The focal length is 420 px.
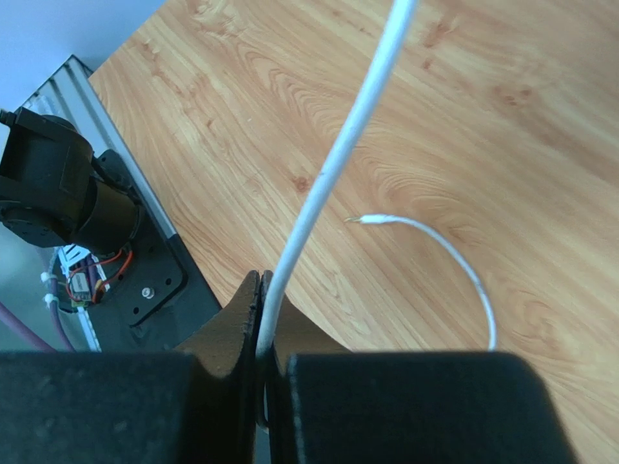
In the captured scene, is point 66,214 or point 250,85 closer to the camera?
point 66,214

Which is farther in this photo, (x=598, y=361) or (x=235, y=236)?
(x=235, y=236)

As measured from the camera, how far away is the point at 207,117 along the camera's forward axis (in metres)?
0.417

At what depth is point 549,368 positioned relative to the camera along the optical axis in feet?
0.838

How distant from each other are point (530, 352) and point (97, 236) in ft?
1.086

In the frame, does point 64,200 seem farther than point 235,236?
No

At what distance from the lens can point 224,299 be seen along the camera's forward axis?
341 millimetres

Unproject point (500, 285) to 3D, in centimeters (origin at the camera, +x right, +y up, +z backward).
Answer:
(12.0, -3.4, -27.9)

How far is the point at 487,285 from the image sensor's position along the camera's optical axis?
0.921 feet

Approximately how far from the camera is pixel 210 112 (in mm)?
417

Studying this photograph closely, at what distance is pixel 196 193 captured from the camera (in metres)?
0.388

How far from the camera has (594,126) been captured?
0.293 meters

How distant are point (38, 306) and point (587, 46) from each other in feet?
1.741

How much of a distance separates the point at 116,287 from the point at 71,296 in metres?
0.058

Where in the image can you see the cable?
[341, 144]

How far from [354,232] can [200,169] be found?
0.169 m

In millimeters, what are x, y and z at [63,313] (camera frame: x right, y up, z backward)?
(-246, -82, -391)

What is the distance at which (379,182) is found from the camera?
13.01 inches
